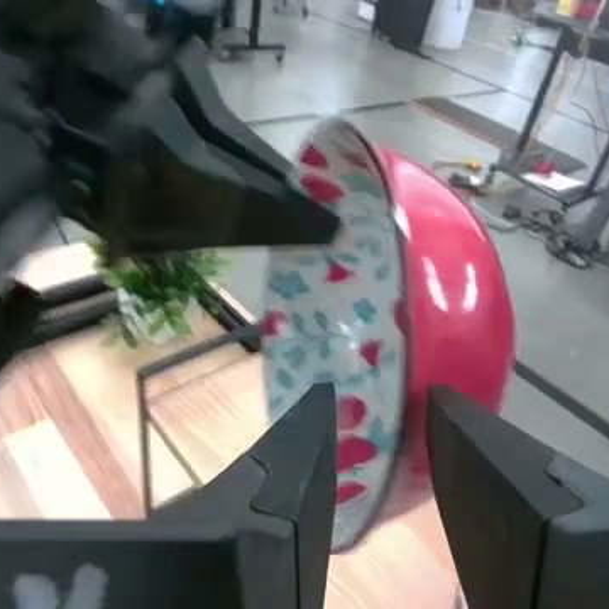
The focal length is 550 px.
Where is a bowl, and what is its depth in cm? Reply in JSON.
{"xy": [366, 301], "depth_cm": 20.3}
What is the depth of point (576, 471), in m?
0.069
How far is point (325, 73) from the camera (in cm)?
490.4
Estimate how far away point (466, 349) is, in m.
0.114
